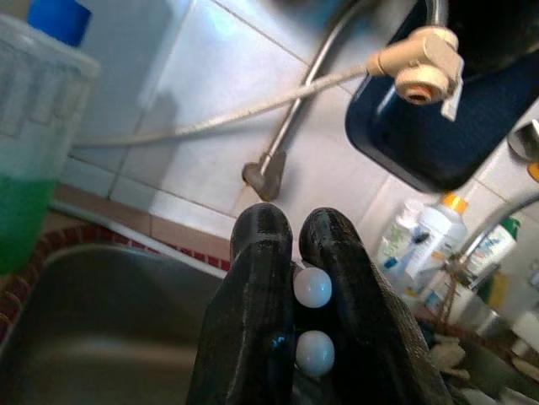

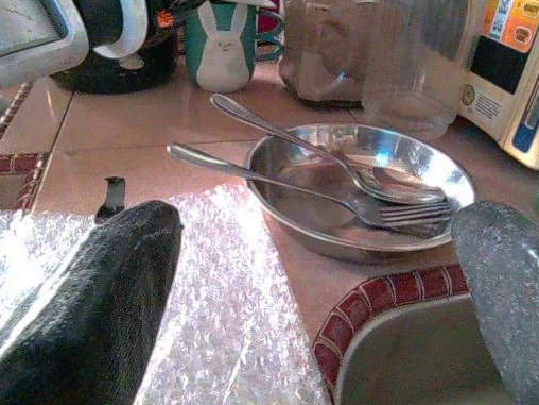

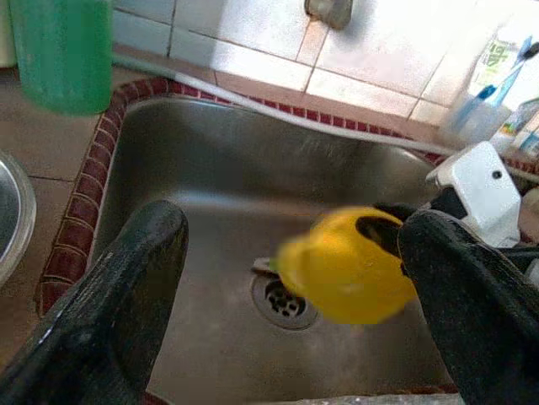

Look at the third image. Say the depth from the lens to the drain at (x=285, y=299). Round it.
16 inches
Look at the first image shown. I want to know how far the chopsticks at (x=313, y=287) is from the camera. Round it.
3 inches
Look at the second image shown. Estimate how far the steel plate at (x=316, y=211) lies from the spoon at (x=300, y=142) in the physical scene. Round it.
2 inches
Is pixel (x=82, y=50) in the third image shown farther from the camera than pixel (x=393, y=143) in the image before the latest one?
no
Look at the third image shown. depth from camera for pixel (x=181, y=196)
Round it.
17 inches
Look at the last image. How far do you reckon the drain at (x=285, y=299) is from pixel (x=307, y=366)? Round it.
3 inches
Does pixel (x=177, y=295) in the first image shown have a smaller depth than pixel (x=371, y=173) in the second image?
no
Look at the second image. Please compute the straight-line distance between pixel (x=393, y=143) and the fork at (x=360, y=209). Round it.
3 inches
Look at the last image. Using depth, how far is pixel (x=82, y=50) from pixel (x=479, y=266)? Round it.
11 inches
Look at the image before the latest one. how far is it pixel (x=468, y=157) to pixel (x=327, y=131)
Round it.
5 inches
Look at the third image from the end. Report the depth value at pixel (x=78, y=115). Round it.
9 inches
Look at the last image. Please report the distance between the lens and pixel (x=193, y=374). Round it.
12 inches
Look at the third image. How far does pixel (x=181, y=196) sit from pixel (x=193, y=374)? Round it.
8 inches
